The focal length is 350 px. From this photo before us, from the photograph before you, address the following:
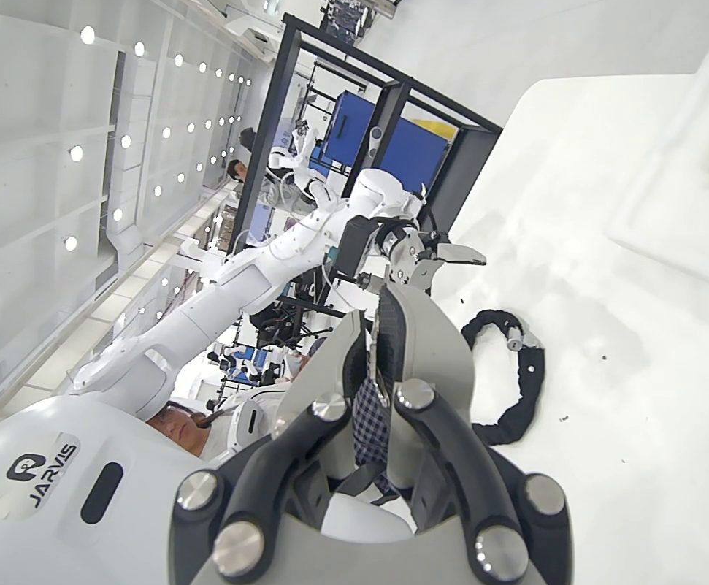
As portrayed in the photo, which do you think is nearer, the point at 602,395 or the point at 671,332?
the point at 671,332

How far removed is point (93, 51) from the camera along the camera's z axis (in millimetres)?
3884

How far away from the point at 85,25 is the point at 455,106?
4.639 m

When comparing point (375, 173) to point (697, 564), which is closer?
point (697, 564)

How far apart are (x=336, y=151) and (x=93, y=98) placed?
392.1cm

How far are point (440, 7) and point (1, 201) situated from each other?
4664 millimetres

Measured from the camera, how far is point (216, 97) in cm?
613.5

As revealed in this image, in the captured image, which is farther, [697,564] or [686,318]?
[686,318]

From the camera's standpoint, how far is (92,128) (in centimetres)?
431.6

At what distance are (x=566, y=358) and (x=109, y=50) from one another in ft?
18.442

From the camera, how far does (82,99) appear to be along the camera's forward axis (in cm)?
402.3

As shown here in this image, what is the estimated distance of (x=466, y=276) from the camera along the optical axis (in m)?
0.662

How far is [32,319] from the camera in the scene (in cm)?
436.0

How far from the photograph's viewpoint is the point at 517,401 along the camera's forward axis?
17.84 inches

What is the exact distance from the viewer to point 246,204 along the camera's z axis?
115.1cm

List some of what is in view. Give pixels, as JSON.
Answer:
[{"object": "chain lock", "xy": [512, 376]}]

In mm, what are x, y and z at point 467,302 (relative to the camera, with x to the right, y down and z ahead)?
(203, 19, 632)

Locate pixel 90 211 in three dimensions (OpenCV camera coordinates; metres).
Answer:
(-3.530, -1.077, 4.844)
